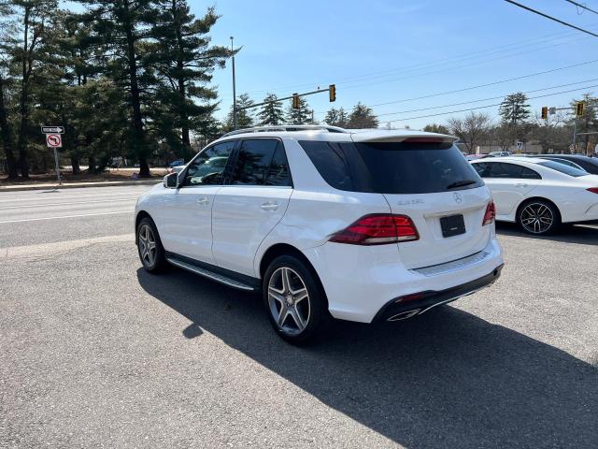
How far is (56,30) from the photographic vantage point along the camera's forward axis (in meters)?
34.3

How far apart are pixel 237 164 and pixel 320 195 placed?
1358 mm

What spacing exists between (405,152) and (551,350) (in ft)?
6.60

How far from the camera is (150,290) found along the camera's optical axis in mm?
5242

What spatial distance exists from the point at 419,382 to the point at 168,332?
223 centimetres

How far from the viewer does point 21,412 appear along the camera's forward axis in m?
2.81

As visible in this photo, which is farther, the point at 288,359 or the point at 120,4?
the point at 120,4

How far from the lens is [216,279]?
4461mm

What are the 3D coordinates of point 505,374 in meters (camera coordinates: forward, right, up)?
(3.24, 1.51, -1.10)

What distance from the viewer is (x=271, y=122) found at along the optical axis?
74.6 meters

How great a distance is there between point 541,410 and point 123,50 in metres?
37.9

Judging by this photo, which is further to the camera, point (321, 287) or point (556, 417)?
point (321, 287)

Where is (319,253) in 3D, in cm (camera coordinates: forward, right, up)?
(333, 15, -22)

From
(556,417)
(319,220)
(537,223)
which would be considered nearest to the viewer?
(556,417)

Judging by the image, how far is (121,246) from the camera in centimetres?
754

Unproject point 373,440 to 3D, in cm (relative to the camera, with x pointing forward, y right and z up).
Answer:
(254, 43, -124)

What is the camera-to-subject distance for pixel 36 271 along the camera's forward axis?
600 cm

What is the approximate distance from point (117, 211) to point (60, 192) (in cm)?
1204

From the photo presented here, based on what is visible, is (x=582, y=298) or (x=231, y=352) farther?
(x=582, y=298)

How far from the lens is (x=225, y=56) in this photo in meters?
37.4

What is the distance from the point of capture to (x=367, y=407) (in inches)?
112

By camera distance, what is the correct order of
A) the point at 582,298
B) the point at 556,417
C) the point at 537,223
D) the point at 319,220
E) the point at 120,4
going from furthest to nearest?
the point at 120,4 → the point at 537,223 → the point at 582,298 → the point at 319,220 → the point at 556,417

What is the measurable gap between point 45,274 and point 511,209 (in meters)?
8.21
